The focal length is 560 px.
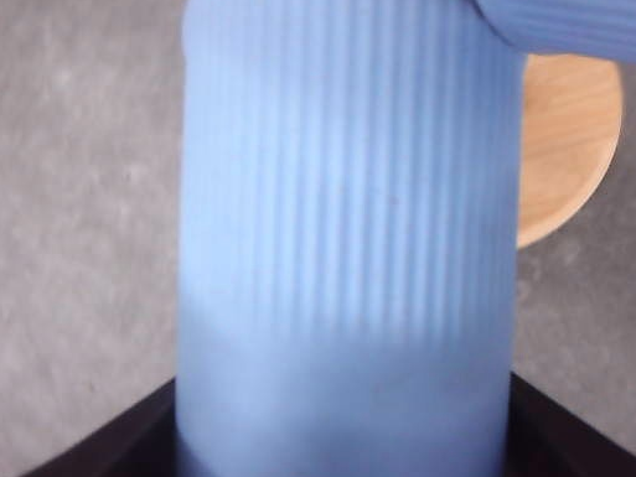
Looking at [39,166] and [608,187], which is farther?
[39,166]

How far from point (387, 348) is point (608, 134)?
226 millimetres

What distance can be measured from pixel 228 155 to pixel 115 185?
26.5 centimetres

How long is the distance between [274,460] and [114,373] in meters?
0.257

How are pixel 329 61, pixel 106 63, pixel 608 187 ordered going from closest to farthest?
pixel 329 61
pixel 608 187
pixel 106 63

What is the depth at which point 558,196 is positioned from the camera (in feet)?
0.859

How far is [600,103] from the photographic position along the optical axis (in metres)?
0.262

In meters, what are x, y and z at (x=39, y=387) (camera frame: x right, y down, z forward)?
(-0.158, 0.085, 0.325)

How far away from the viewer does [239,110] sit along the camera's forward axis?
0.087 metres

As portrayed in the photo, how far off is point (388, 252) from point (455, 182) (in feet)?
0.049

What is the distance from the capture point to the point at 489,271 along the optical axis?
9.0cm

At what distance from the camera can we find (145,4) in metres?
0.344

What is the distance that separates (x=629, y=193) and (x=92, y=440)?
25.8 cm

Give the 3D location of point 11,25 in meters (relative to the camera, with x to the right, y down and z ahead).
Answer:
(-0.193, -0.134, 0.367)

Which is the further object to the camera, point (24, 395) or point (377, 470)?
point (24, 395)

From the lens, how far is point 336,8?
8.1cm

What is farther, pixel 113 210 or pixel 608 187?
pixel 113 210

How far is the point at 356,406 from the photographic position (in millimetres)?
83

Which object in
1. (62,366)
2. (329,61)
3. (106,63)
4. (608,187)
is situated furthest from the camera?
(106,63)

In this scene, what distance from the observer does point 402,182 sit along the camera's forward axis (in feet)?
0.269

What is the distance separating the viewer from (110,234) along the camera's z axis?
0.328 m

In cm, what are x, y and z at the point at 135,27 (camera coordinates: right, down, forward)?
(-10.8, -12.5, 34.3)

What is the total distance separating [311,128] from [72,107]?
30.8 centimetres
